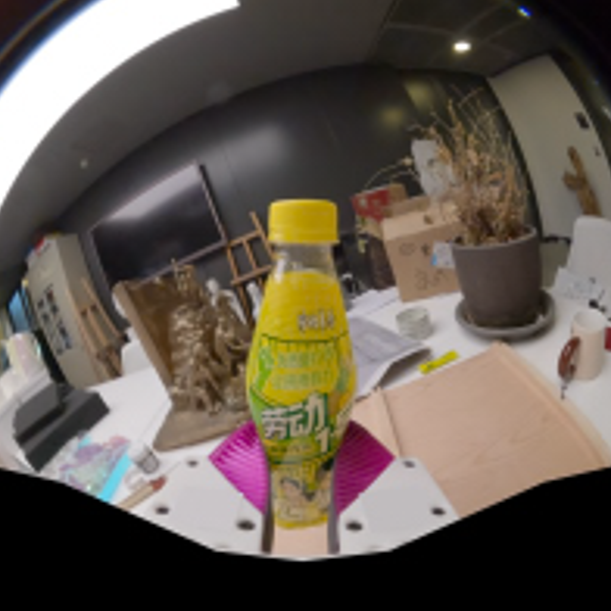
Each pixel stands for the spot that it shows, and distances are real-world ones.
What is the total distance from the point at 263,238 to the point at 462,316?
209.4 centimetres

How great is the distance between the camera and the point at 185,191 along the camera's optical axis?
222.9 cm

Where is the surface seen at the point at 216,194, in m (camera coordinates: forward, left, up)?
(2.344, 0.837, 1.055)

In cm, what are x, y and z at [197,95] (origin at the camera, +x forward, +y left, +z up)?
(177.8, 98.1, 195.9)

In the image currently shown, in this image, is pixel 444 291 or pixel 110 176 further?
pixel 110 176

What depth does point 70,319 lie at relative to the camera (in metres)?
2.130

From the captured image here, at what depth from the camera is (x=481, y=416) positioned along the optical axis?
1.062ft

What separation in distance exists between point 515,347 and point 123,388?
1.528 meters

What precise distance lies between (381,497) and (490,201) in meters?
0.614

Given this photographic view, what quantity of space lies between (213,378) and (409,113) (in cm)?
300.8

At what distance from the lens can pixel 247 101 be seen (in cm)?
209.7

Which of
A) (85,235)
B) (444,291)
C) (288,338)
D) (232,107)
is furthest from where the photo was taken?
(85,235)

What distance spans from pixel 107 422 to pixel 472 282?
1.235 m

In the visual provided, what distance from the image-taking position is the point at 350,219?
244.3 centimetres

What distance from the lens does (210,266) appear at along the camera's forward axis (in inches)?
98.95

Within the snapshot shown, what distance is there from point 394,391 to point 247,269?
7.345 ft

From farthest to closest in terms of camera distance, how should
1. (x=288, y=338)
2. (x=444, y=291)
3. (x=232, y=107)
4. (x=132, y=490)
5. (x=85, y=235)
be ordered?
(x=85, y=235) → (x=232, y=107) → (x=444, y=291) → (x=132, y=490) → (x=288, y=338)

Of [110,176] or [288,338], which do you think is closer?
[288,338]

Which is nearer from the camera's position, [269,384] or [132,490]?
[269,384]

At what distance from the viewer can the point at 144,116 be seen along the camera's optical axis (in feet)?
5.500

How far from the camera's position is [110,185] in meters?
2.224

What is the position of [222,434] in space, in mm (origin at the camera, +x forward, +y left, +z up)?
(527, 180, -280)

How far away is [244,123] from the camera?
7.106 ft
